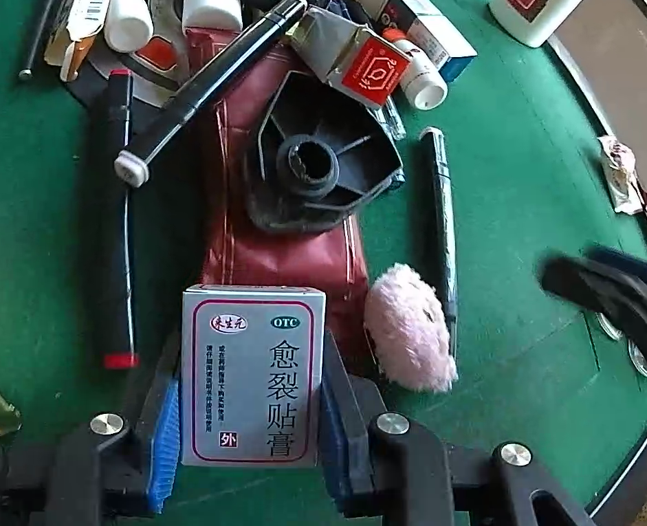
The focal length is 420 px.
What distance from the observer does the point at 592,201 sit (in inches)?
12.84

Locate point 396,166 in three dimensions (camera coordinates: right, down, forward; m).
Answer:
(0.032, -0.040, 0.174)

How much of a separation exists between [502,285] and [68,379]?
0.235 meters

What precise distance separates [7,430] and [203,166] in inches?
5.62

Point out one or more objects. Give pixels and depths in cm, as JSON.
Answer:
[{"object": "dark red pouch", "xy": [284, 255], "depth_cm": 16.9}, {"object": "pink fluffy puff", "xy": [412, 334], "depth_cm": 16.4}, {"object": "red-ended carton", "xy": [357, 56], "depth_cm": 15.5}, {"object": "grey medicine box", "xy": [254, 375], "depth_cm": 9.6}]

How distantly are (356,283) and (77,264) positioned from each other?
0.119 metres

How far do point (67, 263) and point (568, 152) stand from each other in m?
0.396

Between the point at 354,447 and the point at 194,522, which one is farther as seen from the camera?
the point at 194,522

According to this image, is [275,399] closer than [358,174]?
Yes

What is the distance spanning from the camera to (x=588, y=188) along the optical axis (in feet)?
1.087

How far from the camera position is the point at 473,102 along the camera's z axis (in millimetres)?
296

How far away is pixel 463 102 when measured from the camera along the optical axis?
0.291 m

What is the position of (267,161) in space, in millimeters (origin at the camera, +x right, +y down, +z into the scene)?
(-20, -38, 155)

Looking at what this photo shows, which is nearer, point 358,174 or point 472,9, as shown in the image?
point 358,174

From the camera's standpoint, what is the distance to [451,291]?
0.683 ft

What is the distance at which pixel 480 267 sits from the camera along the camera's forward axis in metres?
0.240

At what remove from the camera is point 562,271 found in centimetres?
14.6

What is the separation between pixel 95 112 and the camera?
0.591 feet
